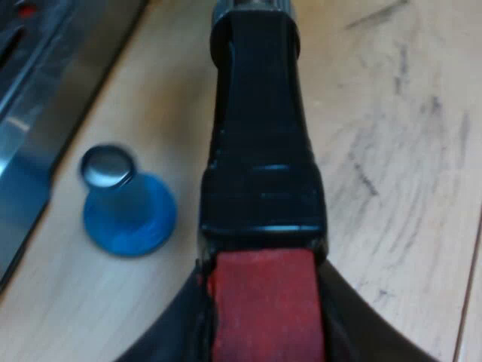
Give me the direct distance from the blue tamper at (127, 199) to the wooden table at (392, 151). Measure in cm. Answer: 17 centimetres
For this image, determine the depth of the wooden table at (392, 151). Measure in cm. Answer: 29 centimetres
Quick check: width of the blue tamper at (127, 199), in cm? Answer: 5 centimetres
